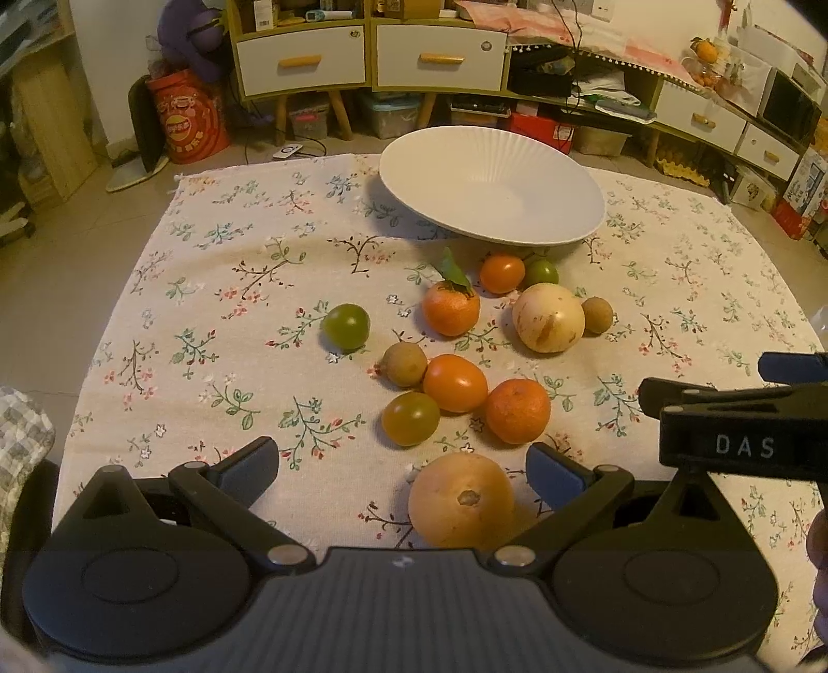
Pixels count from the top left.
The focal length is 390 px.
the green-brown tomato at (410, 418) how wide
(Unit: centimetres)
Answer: 3.1
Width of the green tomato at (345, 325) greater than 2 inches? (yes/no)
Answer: No.
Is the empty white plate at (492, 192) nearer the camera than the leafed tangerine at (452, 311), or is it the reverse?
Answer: leafed tangerine
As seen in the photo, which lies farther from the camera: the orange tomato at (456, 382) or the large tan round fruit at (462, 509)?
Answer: orange tomato
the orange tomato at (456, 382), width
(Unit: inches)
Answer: 1.5
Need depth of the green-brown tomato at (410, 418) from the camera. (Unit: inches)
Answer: 8.0
